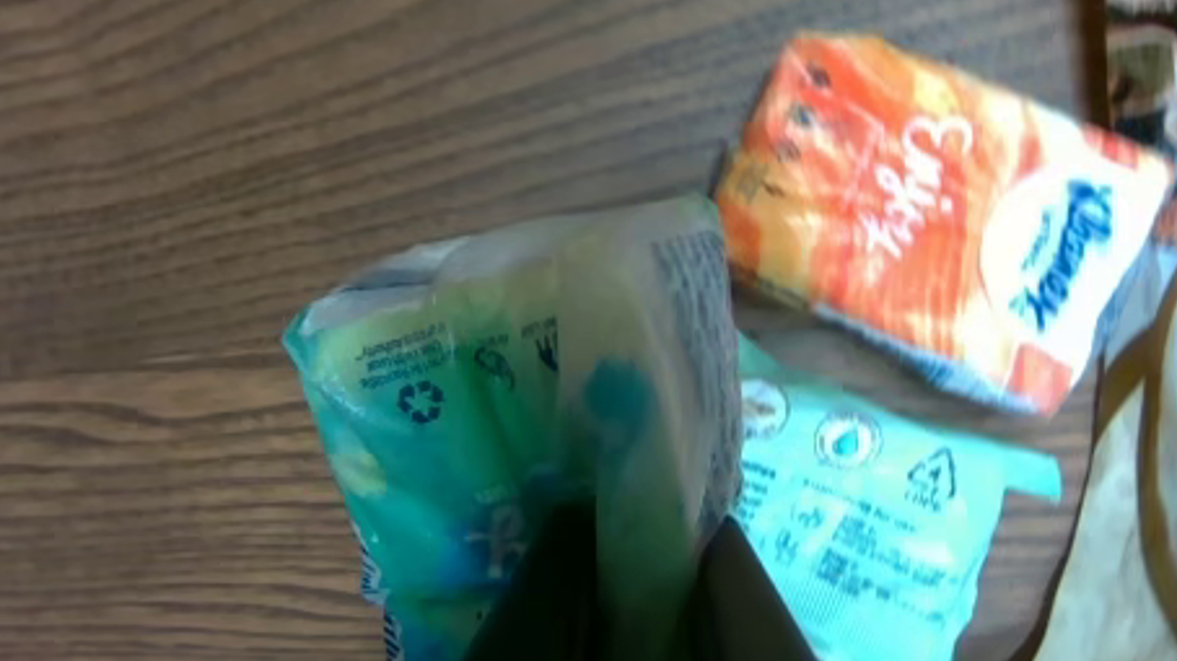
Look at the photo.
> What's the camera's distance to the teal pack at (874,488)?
approx. 14.9 centimeters
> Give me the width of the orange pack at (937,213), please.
approx. 5.2 centimeters
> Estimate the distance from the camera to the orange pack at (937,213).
approx. 15.9 centimeters
